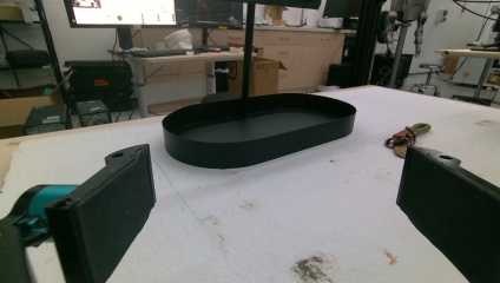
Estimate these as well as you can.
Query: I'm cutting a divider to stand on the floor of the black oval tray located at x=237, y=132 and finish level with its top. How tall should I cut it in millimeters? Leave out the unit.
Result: 30
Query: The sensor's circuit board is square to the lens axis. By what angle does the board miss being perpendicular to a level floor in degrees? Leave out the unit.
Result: 22
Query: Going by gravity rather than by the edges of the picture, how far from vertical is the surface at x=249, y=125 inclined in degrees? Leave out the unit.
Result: 88
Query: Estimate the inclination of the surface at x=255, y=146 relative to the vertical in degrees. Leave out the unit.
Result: 2
